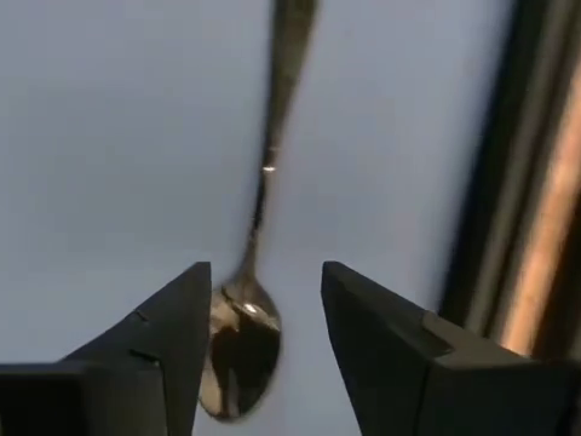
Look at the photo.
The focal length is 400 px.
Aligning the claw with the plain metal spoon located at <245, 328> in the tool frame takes 8 millimeters to the left and 49 millimeters down.
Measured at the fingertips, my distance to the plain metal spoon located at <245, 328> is 68 millimeters.
